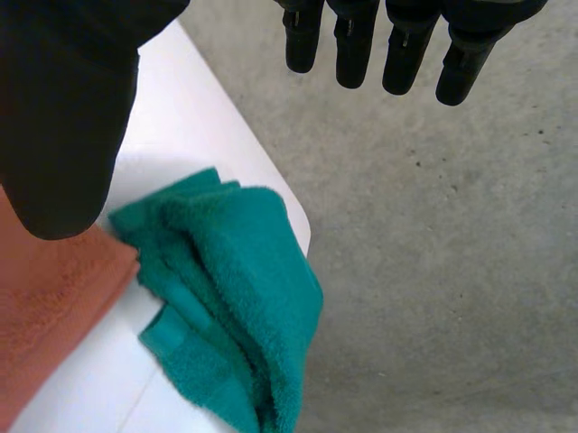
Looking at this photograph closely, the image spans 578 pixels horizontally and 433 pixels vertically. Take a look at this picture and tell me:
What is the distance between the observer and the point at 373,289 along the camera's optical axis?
0.704m

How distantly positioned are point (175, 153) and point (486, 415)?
891mm

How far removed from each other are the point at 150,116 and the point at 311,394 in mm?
777

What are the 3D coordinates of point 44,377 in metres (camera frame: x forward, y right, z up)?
(0.172, -0.118, -0.080)

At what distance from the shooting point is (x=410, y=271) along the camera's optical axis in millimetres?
674

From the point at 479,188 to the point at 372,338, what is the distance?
38.1 cm

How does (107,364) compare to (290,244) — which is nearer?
(107,364)

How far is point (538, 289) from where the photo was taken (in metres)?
0.645

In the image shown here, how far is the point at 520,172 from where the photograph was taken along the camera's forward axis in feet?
1.846

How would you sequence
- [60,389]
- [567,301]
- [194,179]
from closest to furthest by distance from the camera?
[60,389] → [194,179] → [567,301]

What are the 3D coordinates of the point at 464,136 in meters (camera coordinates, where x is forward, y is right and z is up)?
(0.553, 0.279, 0.120)

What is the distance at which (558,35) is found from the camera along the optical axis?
478 millimetres

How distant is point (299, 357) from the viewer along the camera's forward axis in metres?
0.254

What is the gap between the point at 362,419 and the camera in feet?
2.889

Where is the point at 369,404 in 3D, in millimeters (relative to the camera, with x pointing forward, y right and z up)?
(853, 203, -462)

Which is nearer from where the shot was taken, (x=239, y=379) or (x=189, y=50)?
(x=239, y=379)

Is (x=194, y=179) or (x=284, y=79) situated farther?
(x=284, y=79)

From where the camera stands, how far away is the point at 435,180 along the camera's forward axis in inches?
23.25

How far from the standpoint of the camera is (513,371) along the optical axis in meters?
0.736

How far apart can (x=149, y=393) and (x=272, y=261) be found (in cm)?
13.7

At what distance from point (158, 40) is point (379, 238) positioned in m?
0.474

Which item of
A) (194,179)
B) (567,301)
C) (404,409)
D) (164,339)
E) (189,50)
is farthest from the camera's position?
(404,409)

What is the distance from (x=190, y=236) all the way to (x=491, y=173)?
1.715ft
